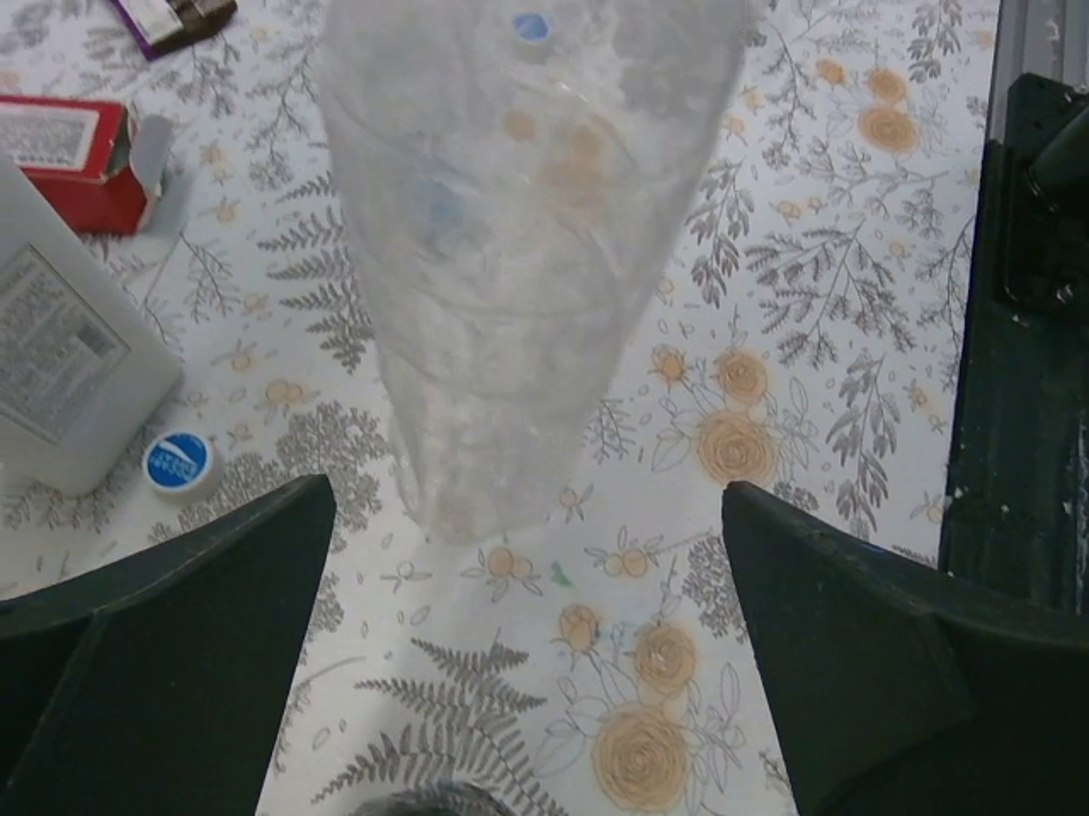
Hey, how would you shift the printed label at <62, 352> so it ends up where the blue-topped bottle cap at <179, 459> is? Use the camera's left/right, up/down and forward/back. Answer in mm. Roughly is fine. Count right and down and forward as positive. Return JSON.
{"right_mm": 18, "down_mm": 41, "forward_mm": 47}
Image question: is the red box at <96, 165> up or down from the blue-topped bottle cap at <179, 459>? Return JSON.
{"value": "up"}
Determine whether the red box at <96, 165> must move left or right to become horizontally centred in the image. Return JSON.
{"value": "right"}
Quick one: the blue-topped bottle cap at <179, 459> wider than 10 millimeters? Return JSON.
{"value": true}
